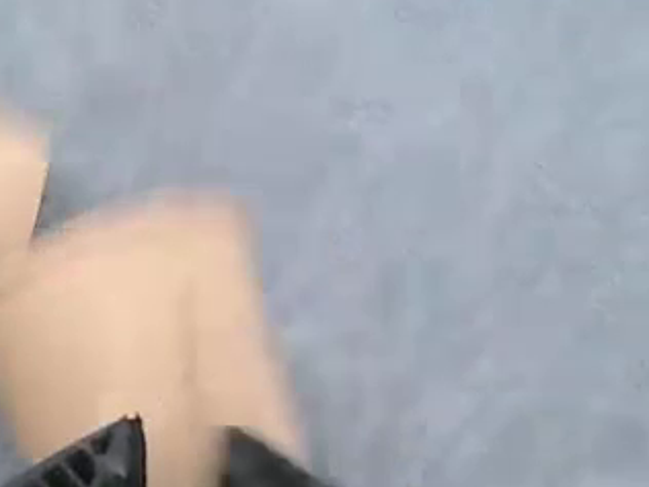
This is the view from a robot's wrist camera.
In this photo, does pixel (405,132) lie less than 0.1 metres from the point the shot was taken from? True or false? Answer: false
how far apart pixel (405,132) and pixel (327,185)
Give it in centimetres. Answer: about 4.7 centimetres
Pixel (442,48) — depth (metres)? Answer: about 0.384 metres
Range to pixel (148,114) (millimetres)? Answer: about 297 millimetres
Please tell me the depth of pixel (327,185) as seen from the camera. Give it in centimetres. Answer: about 31.4 centimetres
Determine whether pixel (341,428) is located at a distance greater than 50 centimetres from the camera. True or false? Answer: false
